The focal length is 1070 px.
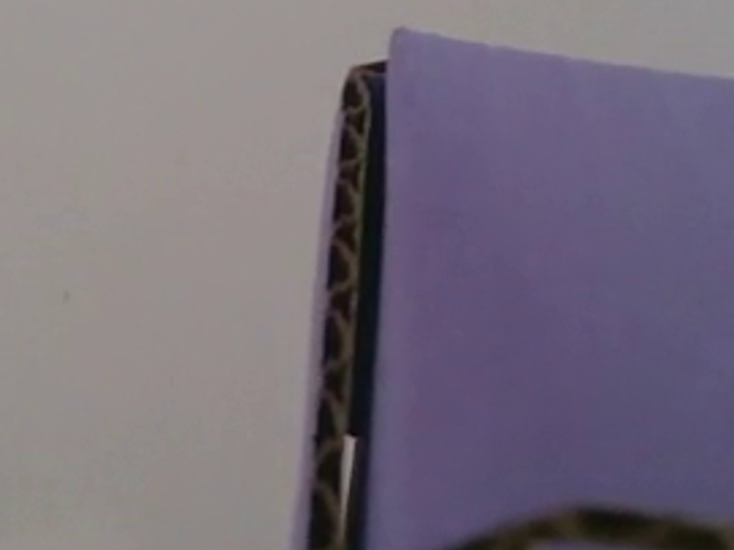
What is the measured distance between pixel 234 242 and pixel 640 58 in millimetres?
125

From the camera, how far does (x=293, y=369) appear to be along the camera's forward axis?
0.222 m

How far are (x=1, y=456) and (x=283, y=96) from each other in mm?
103

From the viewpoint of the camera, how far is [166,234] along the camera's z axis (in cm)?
22.4

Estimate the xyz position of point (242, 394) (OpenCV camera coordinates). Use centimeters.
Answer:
(-2.6, 2.4, 21.6)

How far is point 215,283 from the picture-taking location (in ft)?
0.733

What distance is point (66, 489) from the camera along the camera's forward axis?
199 mm

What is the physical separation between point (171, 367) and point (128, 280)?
20 mm

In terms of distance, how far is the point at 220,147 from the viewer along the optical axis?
23.6cm

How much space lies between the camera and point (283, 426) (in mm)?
216

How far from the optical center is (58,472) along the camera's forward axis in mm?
199

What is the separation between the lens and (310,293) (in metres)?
0.229

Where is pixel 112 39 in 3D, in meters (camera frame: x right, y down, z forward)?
(-0.058, -0.053, 0.238)

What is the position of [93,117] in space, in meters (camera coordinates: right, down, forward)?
(-0.060, -0.034, 0.229)

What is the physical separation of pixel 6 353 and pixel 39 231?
2.7 cm

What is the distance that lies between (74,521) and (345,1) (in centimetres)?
13.9

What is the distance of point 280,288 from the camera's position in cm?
22.8
